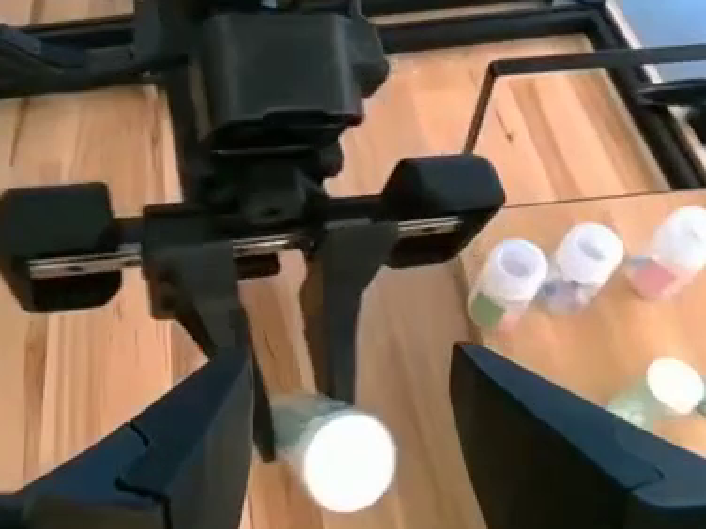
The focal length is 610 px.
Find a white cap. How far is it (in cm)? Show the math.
Location: (590, 246)
Endpoints: (571, 281), (607, 227)
Size in the image = sqrt((607 - 571)**2 + (281 - 227)**2) = 65 px
Physical size ~ 3.6 cm
Distance = focal length * physical size / size in the image = 610 * 3.6 / 65 = 33.8 cm
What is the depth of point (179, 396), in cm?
8.2
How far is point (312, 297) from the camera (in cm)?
23.6
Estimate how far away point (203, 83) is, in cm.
19.7
